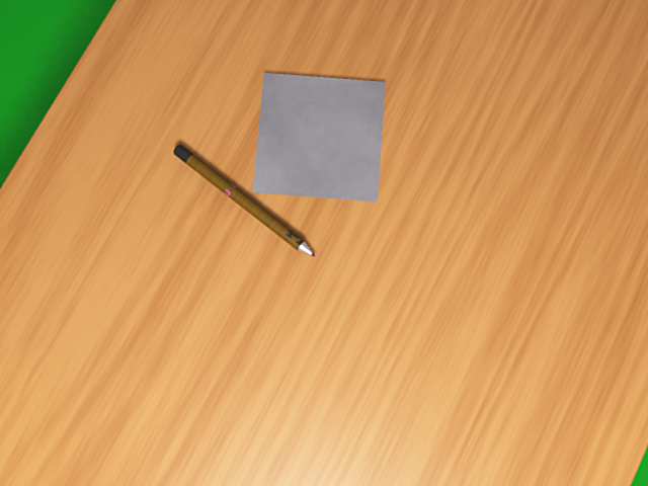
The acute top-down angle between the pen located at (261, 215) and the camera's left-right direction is 38 deg.
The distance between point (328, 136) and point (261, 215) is 0.09 m.
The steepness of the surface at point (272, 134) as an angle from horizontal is 0 deg.
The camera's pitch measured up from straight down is 8 deg.
